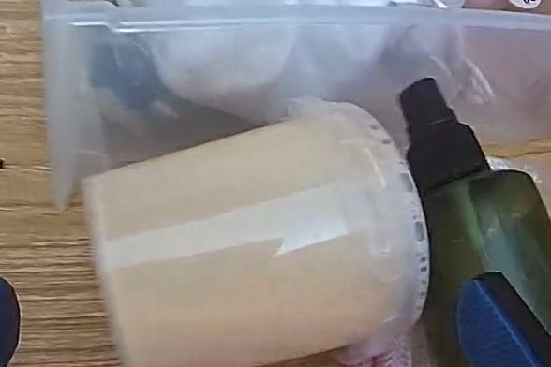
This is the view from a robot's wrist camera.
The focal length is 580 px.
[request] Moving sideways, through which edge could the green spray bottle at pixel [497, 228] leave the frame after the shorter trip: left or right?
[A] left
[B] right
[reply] B
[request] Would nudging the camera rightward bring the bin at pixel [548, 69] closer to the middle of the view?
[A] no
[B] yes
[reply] B
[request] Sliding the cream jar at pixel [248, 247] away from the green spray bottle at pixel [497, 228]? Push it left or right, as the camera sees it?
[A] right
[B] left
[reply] B
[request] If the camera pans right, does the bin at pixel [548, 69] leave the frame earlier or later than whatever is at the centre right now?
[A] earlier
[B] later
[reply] B
